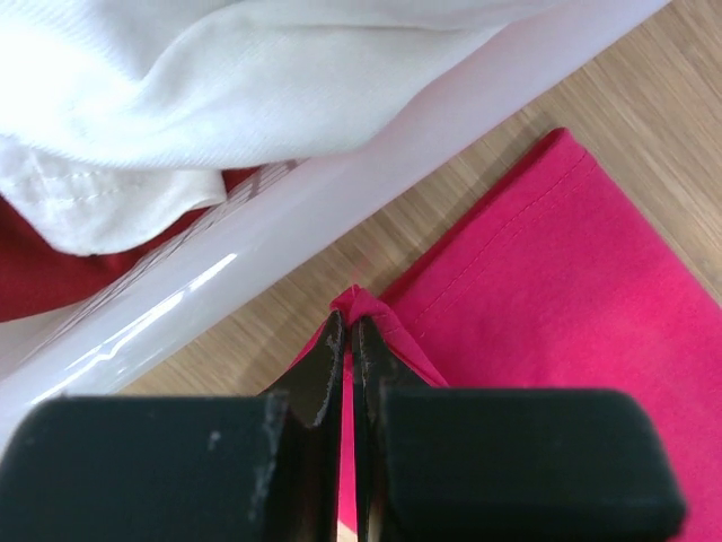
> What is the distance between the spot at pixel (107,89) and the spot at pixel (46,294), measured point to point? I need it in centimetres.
approximately 6.9 centimetres
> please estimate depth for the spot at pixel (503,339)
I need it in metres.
approximately 0.190 metres
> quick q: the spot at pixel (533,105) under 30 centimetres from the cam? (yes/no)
yes
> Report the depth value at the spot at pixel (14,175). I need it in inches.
approximately 3.9 inches
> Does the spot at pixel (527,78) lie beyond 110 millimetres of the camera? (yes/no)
no
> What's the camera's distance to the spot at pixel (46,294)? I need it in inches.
approximately 4.5 inches
